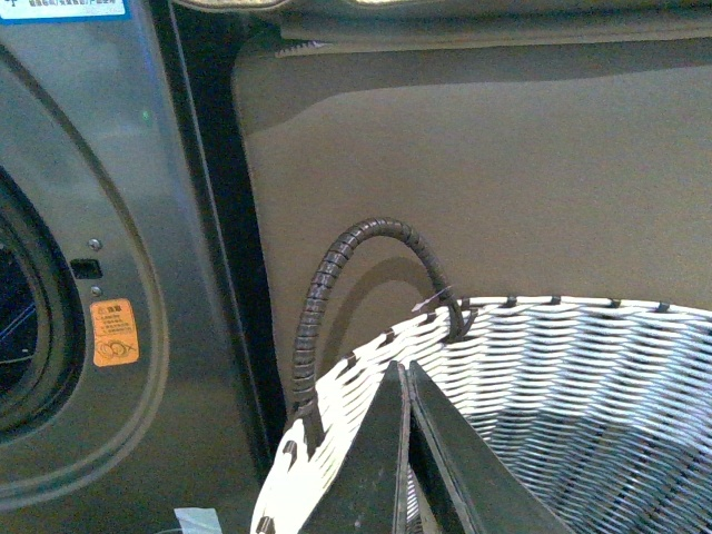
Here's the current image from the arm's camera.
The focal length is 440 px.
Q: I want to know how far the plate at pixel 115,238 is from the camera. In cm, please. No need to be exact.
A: This photo doesn't show any plate.
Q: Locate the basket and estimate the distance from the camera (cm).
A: 577,366, 35 cm
